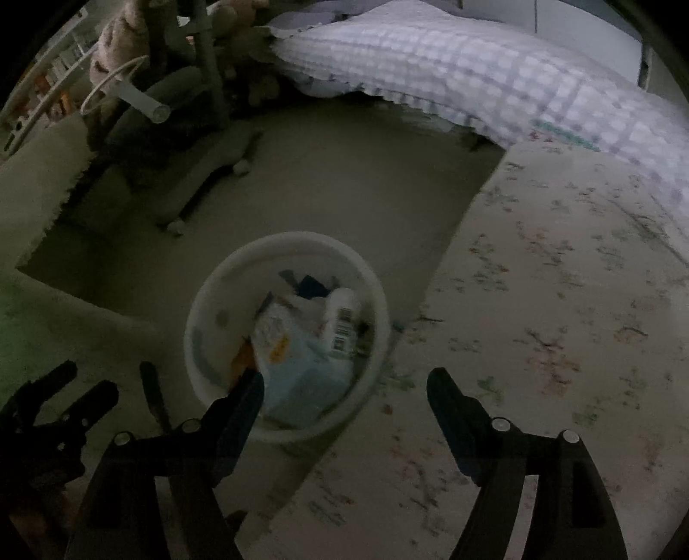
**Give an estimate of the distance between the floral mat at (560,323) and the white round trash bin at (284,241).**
24.6 cm

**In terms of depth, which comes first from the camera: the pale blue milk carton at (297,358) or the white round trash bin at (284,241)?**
The pale blue milk carton

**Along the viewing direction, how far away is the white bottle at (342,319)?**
23.7 cm

